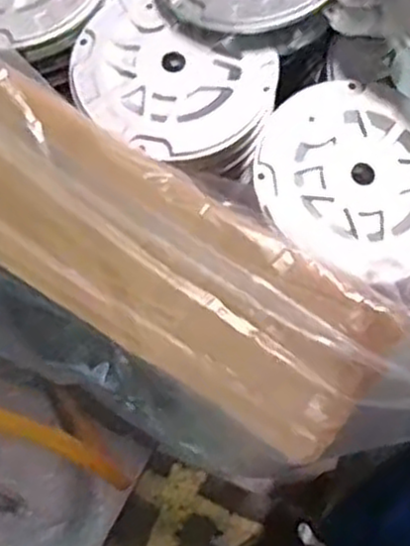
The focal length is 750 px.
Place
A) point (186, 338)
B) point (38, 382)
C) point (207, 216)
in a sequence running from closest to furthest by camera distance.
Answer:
point (207, 216) → point (186, 338) → point (38, 382)

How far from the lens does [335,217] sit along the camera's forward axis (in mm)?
467

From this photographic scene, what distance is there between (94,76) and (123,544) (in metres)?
0.705

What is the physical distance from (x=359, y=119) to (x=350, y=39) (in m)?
0.060

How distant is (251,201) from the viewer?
47.0cm

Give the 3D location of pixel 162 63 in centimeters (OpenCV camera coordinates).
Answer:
(-2.8, -14.1, 49.6)

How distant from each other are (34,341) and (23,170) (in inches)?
6.62

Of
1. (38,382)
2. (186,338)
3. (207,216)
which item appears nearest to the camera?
(207,216)

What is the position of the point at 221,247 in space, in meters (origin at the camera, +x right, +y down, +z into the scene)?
(0.010, -0.016, 0.445)

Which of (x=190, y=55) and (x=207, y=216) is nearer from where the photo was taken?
(x=207, y=216)

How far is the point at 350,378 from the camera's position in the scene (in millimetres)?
450

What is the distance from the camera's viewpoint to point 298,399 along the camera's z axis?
468 millimetres

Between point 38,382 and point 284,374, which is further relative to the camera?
point 38,382

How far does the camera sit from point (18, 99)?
451 millimetres

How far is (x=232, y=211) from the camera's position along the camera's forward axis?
445 millimetres

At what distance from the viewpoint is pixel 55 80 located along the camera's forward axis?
0.524 meters

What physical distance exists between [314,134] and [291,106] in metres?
0.024

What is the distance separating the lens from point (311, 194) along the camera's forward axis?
470 millimetres

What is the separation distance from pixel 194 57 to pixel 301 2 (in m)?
0.081

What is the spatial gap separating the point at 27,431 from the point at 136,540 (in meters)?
0.689

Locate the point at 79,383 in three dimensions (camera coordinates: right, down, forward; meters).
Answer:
(-0.097, 0.085, 0.595)

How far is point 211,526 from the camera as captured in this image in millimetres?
1101
